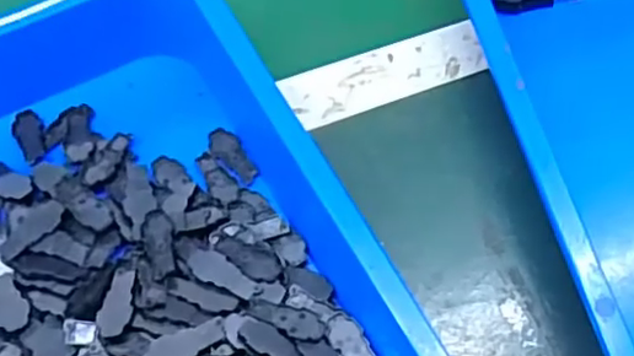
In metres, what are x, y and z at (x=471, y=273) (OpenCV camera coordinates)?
(0.084, 0.052, 0.383)

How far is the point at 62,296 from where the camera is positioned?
1.225 feet

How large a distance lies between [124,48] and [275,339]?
0.205m

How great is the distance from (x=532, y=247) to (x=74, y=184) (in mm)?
250

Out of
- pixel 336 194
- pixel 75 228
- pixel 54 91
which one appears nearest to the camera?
pixel 336 194

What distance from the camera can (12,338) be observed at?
0.365m

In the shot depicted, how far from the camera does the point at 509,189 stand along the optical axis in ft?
1.331

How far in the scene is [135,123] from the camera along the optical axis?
437 millimetres

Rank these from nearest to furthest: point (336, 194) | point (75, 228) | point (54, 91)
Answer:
1. point (336, 194)
2. point (75, 228)
3. point (54, 91)

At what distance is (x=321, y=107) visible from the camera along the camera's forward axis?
44.3 cm

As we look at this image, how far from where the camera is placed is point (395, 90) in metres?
0.445

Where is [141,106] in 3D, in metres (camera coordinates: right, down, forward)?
(-0.098, -0.040, 0.444)

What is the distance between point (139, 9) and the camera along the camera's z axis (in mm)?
440

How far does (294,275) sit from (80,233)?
115 millimetres

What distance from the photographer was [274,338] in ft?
1.158

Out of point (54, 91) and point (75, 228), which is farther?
point (54, 91)

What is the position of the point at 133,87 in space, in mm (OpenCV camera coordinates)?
(-105, -51, 452)

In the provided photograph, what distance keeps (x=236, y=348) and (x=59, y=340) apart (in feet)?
0.274

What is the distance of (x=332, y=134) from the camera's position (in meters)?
0.432

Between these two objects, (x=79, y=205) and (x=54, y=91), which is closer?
(x=79, y=205)

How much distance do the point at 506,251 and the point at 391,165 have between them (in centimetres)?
8.4

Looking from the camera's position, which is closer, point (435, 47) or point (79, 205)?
point (79, 205)

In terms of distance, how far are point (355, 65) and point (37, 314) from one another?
227mm
